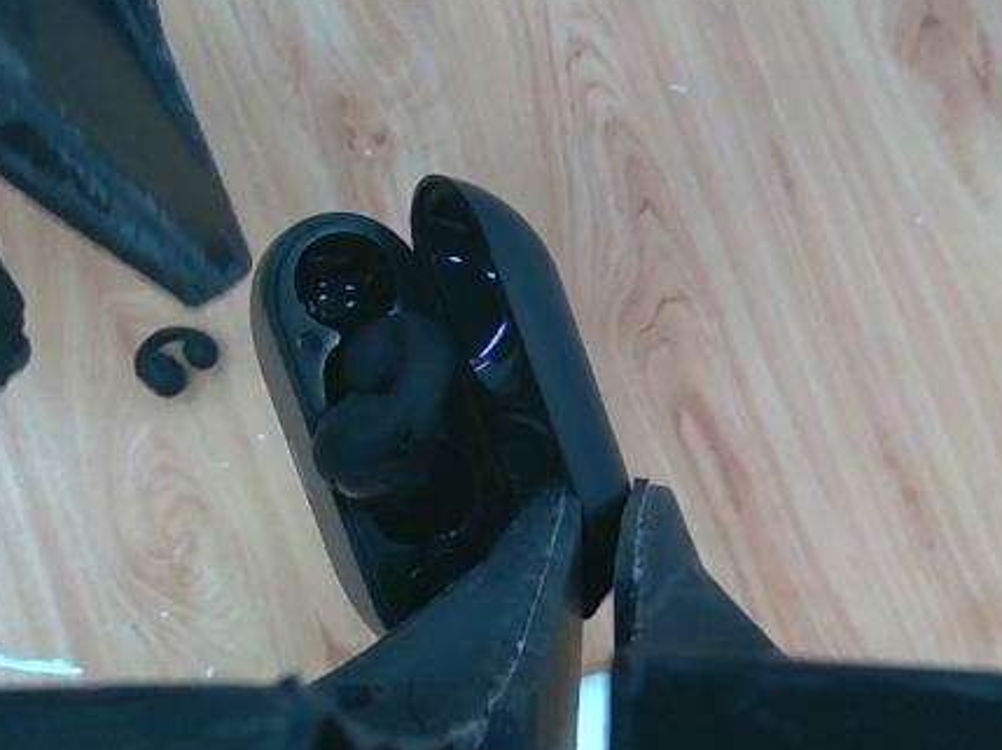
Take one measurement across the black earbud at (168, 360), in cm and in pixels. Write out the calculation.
Physical span ≈ 2.6 cm
Edge pixels: (143, 381), (203, 333)
Span in pixels = √((203 − 143)² + (381 − 333)²) = 77 px
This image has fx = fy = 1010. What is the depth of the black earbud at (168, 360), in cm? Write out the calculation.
Distance from the camera = focal length × physical span / span in pixels = 1010 × 2.6 / 77 = 34.1 cm
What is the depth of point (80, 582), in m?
0.331
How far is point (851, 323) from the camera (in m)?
0.439
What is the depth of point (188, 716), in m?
0.034
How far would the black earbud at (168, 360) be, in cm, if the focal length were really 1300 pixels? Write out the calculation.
Distance from the camera = focal length × physical span / span in pixels = 1300 × 2.6 / 77 = 43.9 cm
